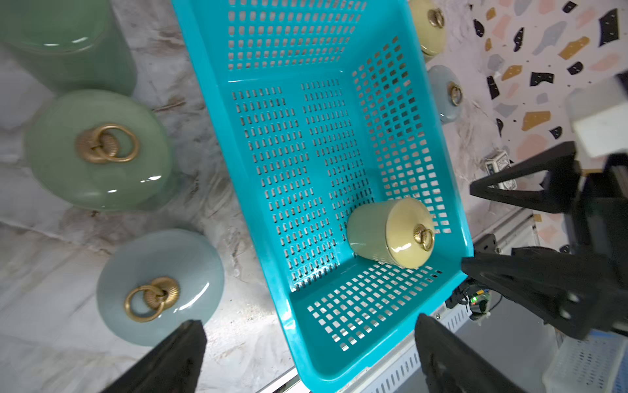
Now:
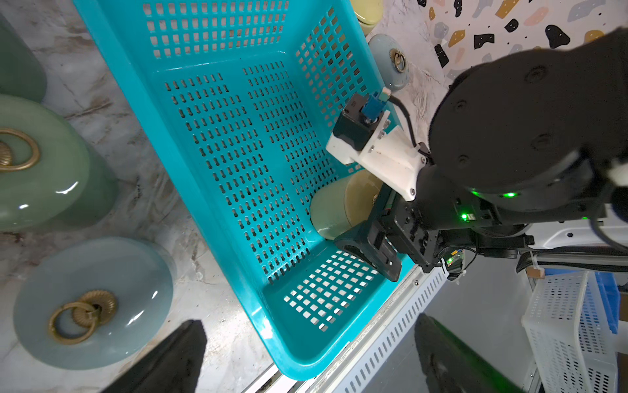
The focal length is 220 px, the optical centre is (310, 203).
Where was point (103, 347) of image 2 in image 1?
[162, 329]
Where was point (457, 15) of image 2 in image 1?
[516, 49]
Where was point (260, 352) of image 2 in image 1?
[280, 356]
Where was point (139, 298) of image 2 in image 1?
[195, 288]
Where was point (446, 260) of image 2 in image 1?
[471, 299]
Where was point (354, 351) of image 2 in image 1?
[368, 373]
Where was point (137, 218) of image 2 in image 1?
[191, 210]
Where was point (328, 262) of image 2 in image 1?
[354, 281]
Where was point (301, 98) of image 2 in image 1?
[350, 117]
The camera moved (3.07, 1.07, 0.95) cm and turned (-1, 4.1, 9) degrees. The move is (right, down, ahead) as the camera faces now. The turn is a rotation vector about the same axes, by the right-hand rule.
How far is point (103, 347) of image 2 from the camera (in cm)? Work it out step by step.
Match in image 1: (162, 329)
Lens distortion: small, but non-square pixels can throw off triangulation
Depth ≈ 13.9 cm
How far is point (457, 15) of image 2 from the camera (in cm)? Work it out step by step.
Match in image 1: (516, 49)
Lens distortion: small, but non-square pixels can throw off triangulation
Depth ≈ 54.5 cm
